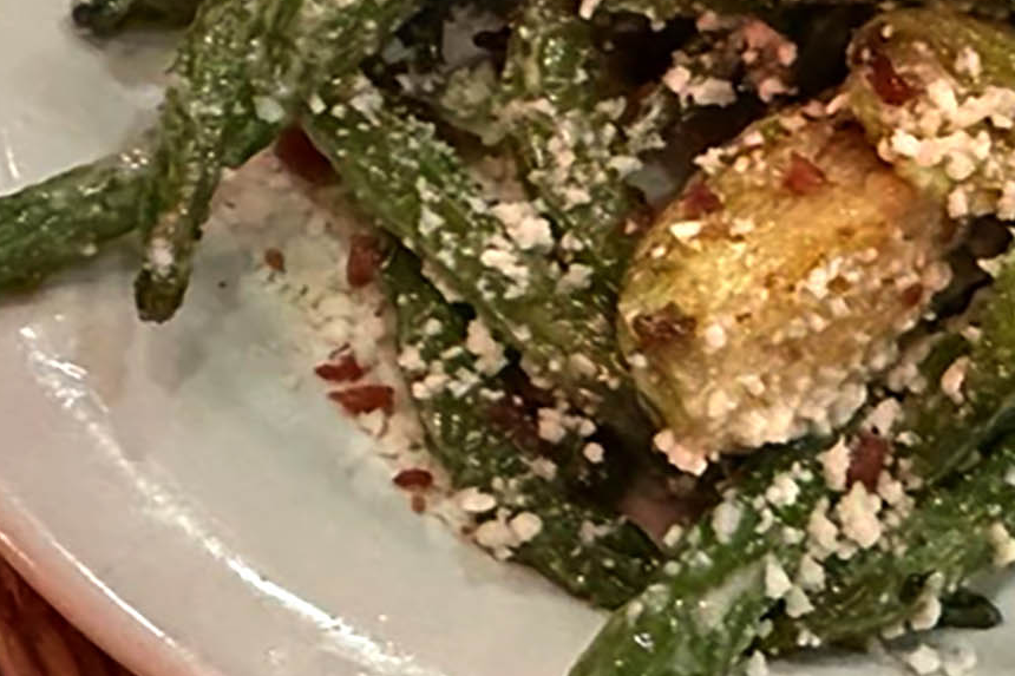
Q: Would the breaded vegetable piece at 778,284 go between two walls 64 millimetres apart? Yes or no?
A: yes
